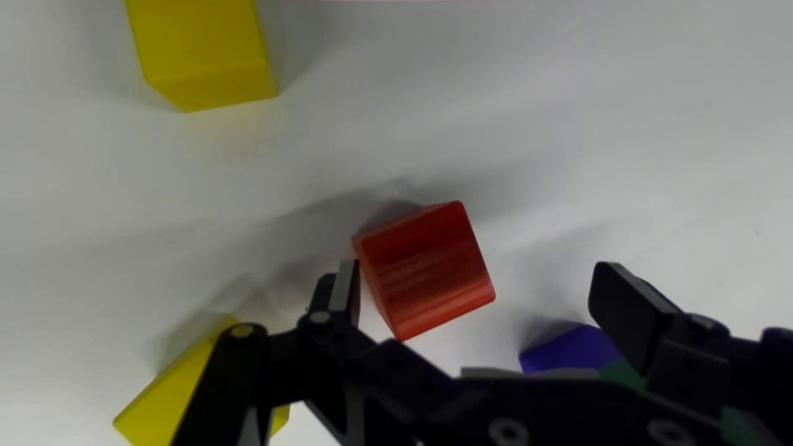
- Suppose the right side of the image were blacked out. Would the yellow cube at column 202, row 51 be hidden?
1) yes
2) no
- 2
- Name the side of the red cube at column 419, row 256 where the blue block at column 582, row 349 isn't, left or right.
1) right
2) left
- 2
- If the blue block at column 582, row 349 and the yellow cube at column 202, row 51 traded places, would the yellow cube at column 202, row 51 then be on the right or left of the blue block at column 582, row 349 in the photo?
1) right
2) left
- 1
